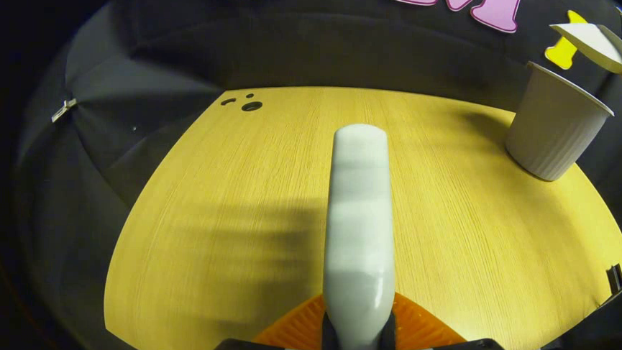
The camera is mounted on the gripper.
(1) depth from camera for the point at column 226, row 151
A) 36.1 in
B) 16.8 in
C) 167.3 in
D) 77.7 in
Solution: B
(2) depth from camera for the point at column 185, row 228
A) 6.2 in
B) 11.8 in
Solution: B
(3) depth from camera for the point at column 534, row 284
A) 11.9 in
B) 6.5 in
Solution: B
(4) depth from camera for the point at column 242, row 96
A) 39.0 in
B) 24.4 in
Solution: B
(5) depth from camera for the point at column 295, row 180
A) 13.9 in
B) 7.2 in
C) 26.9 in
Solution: A
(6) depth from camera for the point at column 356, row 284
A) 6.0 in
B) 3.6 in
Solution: B
